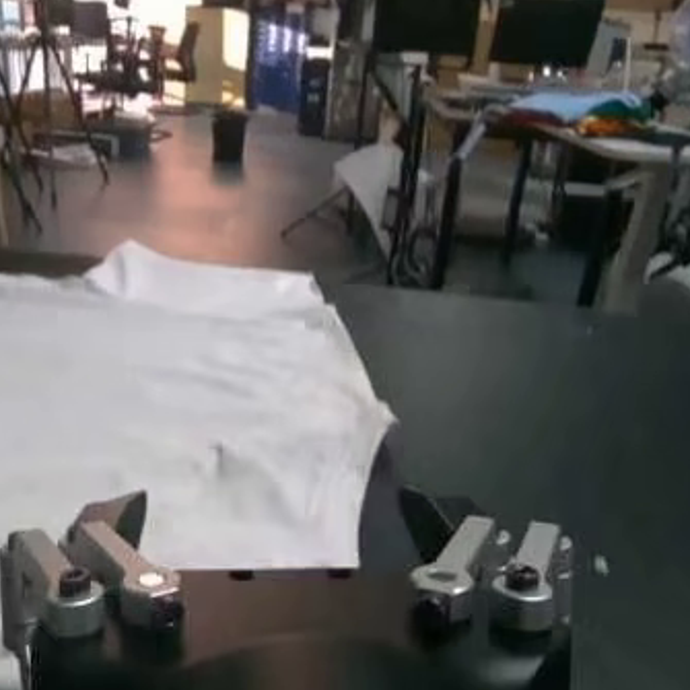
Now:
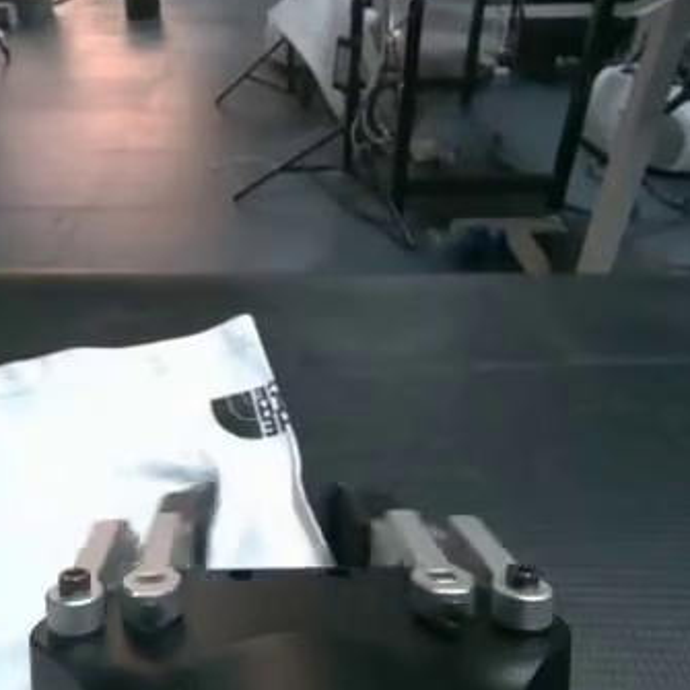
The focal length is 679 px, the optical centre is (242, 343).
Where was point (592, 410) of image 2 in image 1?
[437, 325]
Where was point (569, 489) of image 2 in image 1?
[413, 345]
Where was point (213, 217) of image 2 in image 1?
hidden
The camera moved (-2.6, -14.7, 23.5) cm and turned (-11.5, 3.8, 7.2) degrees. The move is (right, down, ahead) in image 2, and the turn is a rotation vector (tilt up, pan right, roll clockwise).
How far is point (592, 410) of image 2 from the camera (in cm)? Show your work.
Match in image 1: (437, 325)
Lens distortion: small
With the camera's turn undone = (437, 325) rotated by (11.5, -3.8, -7.2) degrees = (382, 166)
Shift in y = 166 − 410 = -244 px
Pixels from centre = 166 − 343 = -177 px
Depth = (focal length × move down − pixels from centre × move ahead) ÷ shift = (679 × (-14.7) − (-177) × 23.5) ÷ (-244) = (-9981.3 − (-4159.5)) ÷ (-244) = -5821.8 ÷ (-244) = 23.9 cm
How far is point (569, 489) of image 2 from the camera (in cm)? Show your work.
Match in image 1: (413, 345)
Lens distortion: small
With the camera's turn undone = (413, 345) rotated by (11.5, -3.8, -7.2) degrees = (359, 189)
Shift in y = 189 − 489 = -300 px
Pixels from centre = 189 − 343 = -154 px
Depth = (focal length × move down − pixels from centre × move ahead) ÷ shift = (679 × (-14.7) − (-154) × 23.5) ÷ (-300) = (-9981.3 − (-3619)) ÷ (-300) = -6362.3 ÷ (-300) = 21.2 cm
